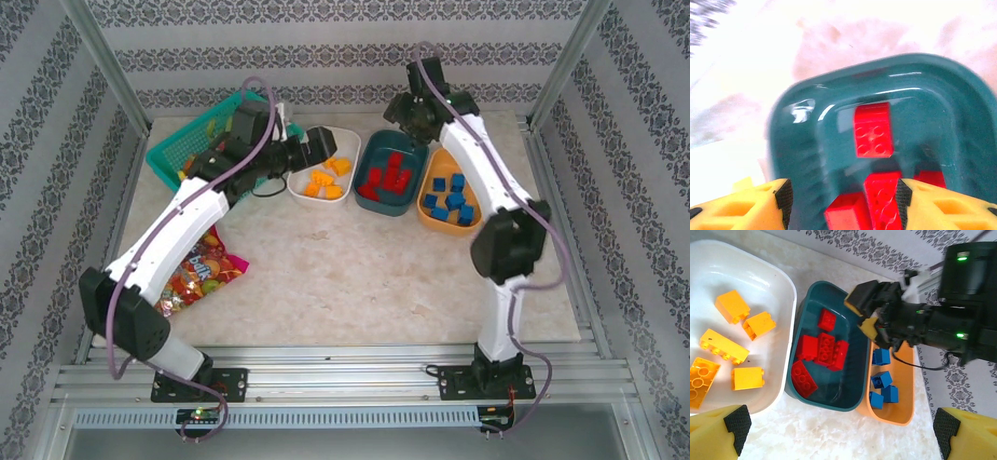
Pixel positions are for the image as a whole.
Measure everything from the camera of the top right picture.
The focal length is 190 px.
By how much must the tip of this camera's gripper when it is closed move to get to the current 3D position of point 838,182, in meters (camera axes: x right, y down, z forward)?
(-0.006, 0.038, 0.118)

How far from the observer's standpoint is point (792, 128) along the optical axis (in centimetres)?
17.6

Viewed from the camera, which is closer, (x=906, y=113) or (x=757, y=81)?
(x=906, y=113)

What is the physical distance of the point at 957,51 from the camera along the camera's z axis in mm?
156

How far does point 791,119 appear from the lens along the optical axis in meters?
0.169

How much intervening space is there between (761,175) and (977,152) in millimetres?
245

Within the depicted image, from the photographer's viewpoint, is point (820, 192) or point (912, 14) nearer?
point (912, 14)

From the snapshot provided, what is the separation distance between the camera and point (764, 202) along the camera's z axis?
2.61 inches

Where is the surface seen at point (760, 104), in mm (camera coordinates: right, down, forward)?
(-109, -16, 247)

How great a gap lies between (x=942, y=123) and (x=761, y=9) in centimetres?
23.9

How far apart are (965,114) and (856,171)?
0.116 metres

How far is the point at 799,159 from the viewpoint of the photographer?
190mm

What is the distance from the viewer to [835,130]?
0.204 m

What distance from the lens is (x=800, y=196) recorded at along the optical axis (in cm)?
18.7

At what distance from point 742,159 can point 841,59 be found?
196 mm

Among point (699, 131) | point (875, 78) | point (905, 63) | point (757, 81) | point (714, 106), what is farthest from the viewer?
point (699, 131)

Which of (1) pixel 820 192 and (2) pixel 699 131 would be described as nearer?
(1) pixel 820 192

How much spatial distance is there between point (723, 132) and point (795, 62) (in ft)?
0.538

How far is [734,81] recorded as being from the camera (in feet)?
0.861

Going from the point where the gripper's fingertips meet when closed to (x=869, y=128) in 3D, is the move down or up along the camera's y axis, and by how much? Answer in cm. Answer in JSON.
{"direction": "up", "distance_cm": 2.5}

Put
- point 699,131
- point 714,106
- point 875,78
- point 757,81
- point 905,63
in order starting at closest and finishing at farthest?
point 905,63 → point 875,78 → point 757,81 → point 714,106 → point 699,131

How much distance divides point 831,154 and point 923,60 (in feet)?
0.462

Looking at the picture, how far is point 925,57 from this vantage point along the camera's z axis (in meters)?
0.107

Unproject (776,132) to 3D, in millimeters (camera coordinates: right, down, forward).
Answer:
(-58, 13, 161)

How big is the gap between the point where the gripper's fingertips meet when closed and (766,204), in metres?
0.040

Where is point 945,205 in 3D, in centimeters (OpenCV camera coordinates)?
(3.8, 3.3, 7.0)

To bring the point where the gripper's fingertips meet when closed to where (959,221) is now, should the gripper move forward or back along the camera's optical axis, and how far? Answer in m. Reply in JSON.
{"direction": "back", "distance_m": 0.037}
